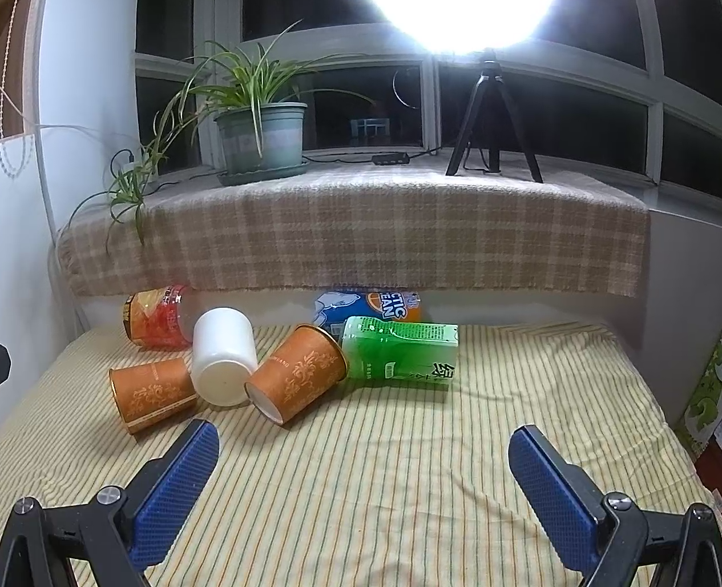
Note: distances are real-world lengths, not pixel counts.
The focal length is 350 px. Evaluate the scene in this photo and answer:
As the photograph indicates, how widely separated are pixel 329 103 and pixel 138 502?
124.9 cm

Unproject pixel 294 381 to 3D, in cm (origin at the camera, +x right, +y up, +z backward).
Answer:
(-5.9, -7.8, -30.4)

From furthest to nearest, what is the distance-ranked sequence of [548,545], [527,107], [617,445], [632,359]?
[527,107], [632,359], [617,445], [548,545]

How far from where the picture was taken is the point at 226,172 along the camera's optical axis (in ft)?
1.684

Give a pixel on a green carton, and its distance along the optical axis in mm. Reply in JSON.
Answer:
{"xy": [401, 348], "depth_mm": 338}

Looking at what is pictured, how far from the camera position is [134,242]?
17.60 inches

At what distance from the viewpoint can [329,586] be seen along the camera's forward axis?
6.68 inches

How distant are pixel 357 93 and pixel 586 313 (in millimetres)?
996

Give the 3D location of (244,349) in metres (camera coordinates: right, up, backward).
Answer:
(-0.117, -0.055, -0.337)

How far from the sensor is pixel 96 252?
46.0cm

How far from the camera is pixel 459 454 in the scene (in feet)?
0.884

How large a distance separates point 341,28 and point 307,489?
124.0cm

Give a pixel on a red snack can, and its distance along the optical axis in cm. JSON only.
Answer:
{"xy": [156, 315], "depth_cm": 41.0}

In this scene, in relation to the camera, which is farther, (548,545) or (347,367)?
(347,367)

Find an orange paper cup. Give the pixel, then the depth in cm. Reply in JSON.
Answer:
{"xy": [153, 392], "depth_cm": 29.0}

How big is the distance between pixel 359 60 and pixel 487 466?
1.167m

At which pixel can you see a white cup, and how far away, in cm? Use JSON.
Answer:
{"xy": [222, 355], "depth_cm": 31.3}

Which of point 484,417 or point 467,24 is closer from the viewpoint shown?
point 484,417

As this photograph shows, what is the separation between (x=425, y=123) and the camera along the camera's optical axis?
104.7 cm

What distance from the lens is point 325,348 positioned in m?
0.329

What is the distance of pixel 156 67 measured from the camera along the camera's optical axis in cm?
67.6

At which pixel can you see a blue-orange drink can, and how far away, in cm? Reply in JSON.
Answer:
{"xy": [372, 305], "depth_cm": 40.6}
